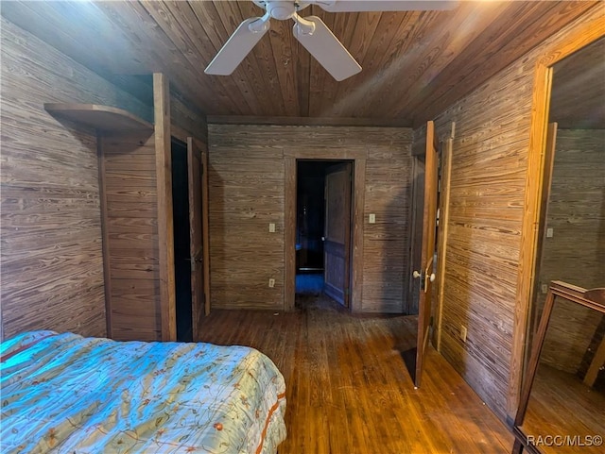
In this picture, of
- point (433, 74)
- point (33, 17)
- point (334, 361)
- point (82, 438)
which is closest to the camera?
point (82, 438)

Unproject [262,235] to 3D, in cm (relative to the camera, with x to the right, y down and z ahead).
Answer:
(-54, 11, 368)

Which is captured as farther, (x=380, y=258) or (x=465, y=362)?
(x=380, y=258)

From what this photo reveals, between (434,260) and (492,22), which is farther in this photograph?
(434,260)

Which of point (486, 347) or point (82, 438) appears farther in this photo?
point (486, 347)

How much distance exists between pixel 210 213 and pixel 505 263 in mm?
3168

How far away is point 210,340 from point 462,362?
2.41 metres

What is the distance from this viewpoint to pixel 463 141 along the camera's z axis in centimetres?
245

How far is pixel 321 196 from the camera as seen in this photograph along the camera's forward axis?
19.9ft

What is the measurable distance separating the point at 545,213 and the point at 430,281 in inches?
35.8

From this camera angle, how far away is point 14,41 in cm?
151

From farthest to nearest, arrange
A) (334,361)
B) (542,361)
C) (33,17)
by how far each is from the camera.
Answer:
1. (334,361)
2. (542,361)
3. (33,17)

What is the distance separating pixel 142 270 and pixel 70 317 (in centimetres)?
54

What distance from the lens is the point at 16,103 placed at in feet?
4.96

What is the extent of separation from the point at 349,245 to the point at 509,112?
7.71 ft

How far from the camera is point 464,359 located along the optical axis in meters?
2.32

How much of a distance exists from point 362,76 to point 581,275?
7.20 ft

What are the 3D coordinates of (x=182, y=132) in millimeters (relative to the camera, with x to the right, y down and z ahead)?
(-1185, -936, 2729)

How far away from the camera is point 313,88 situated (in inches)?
99.2

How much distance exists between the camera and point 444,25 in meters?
1.57

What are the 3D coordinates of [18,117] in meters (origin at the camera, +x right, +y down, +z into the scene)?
(-1.57, -0.61, 1.52)

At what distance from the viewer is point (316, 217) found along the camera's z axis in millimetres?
6090

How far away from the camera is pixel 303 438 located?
1.72m
